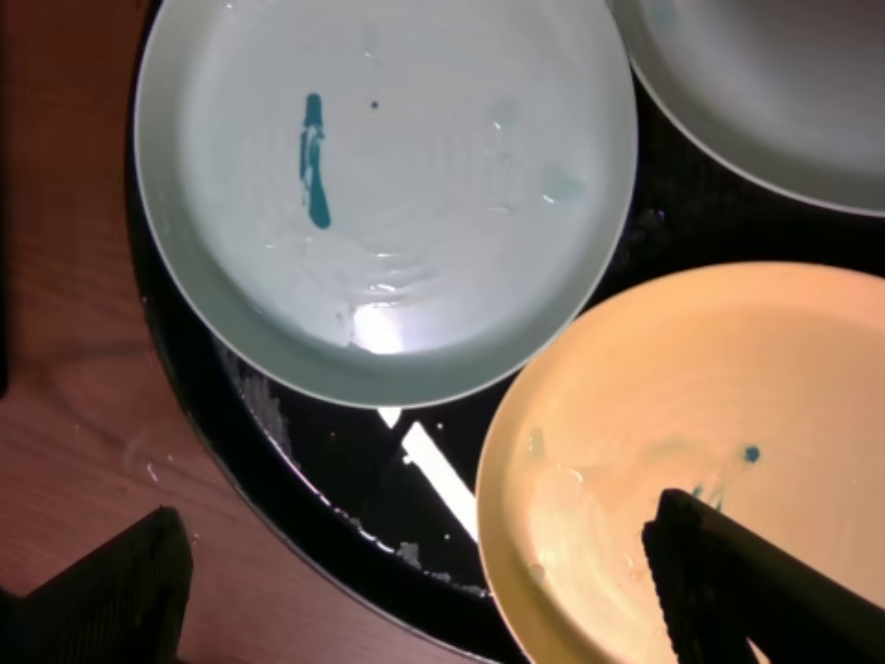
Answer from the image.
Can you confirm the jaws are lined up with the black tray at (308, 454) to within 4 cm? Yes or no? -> no
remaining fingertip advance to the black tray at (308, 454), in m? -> 0.153 m
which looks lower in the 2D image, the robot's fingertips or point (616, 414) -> the robot's fingertips
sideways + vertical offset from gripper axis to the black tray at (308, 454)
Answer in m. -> left: 0.044 m; down: 0.094 m
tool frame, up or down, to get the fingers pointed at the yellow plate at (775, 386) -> down
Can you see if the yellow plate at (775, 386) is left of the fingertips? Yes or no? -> no
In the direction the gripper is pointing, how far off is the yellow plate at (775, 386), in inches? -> 4.2 in
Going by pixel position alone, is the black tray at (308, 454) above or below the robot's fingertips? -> above
